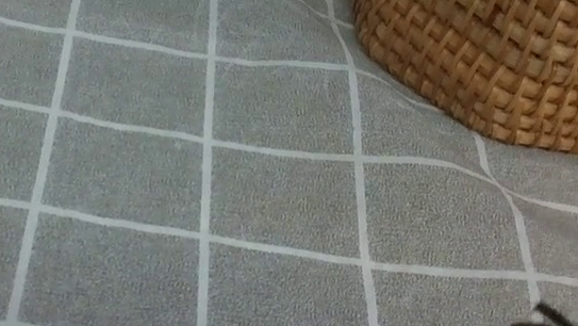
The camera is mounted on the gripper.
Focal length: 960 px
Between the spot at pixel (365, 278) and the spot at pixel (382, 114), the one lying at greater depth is the spot at pixel (382, 114).
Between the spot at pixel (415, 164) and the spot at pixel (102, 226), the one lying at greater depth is the spot at pixel (415, 164).
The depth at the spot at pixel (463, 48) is 0.325m.
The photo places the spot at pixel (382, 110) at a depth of 0.320m.
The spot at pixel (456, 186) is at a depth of 0.305m.
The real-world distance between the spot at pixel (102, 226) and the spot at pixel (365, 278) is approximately 0.076m.
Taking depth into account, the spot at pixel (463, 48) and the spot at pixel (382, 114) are 0.035m apart.
